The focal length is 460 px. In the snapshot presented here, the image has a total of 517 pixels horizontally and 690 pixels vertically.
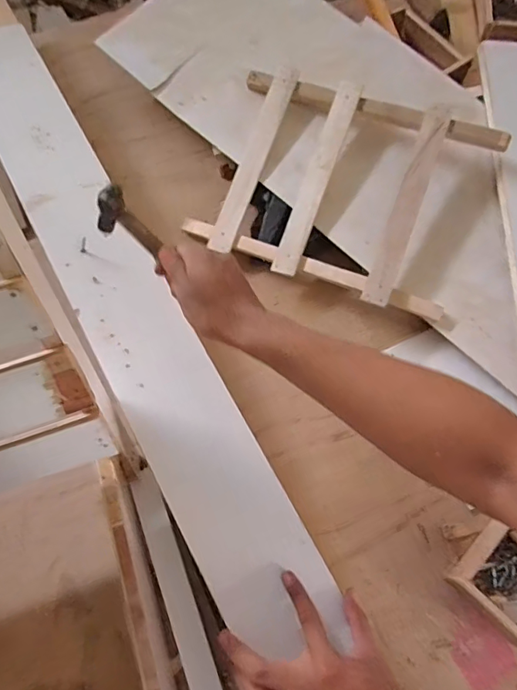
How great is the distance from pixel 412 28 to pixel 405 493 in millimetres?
751

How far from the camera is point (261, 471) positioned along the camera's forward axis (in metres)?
0.513

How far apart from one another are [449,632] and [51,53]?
107.9 centimetres

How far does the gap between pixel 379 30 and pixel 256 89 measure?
0.690 ft

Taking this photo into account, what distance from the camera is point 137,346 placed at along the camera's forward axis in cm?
54.4

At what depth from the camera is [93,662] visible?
0.489m

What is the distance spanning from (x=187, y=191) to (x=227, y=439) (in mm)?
397

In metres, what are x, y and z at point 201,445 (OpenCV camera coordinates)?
(-0.064, 0.113, 0.508)

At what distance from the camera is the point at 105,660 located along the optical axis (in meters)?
0.489

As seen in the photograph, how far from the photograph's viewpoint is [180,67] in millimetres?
716

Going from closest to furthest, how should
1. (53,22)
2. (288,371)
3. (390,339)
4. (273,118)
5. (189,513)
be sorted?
(288,371) → (189,513) → (390,339) → (273,118) → (53,22)

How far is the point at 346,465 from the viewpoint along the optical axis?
568 mm

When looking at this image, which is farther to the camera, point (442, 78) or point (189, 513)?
point (442, 78)

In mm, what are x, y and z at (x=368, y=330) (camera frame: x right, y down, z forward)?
(149, -19, 612)

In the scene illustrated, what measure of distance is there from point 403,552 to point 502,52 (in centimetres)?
68.9

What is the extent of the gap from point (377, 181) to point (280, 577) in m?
0.522

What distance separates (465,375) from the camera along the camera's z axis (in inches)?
22.94

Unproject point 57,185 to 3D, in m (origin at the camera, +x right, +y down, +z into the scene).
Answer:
(-0.268, -0.212, 0.619)

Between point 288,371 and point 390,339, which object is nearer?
point 288,371

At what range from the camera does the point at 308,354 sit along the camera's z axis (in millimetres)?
400

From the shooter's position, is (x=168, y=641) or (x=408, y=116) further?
(x=408, y=116)

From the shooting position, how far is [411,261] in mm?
598

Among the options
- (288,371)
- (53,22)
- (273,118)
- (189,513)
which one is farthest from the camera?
(53,22)
